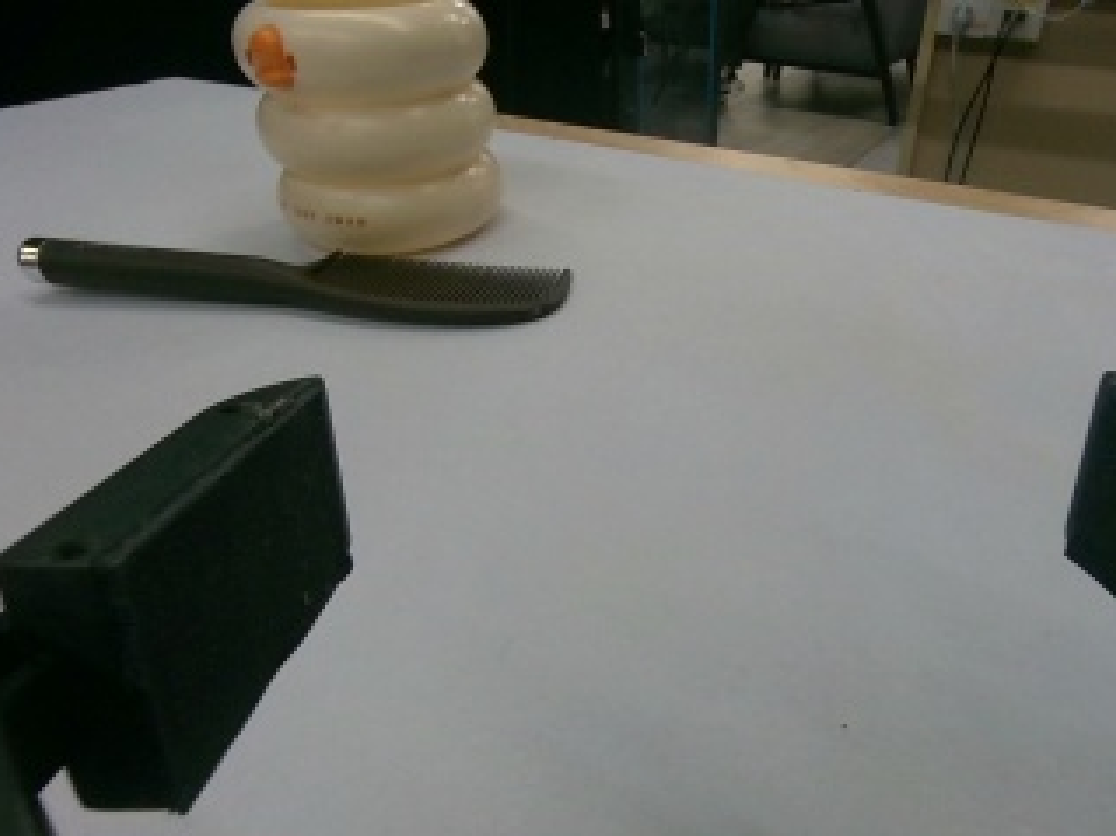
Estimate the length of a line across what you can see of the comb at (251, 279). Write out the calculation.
True size ≈ 22.1 cm
Opposite edges: (18, 262), (562, 302)
Size in pixels = √((562 − 18)² + (302 − 262)²) = 545 px
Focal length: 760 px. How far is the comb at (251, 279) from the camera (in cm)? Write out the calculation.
Distance = focal length × true size / size in pixels = 760 × 22.1 / 545 = 30.8 cm
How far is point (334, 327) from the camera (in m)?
0.292
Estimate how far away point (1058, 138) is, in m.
1.318
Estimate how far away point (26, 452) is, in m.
0.228
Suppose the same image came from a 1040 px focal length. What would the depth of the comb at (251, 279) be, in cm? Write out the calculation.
Distance = focal length × true size / size in pixels = 1040 × 22.1 / 545 = 42.2 cm
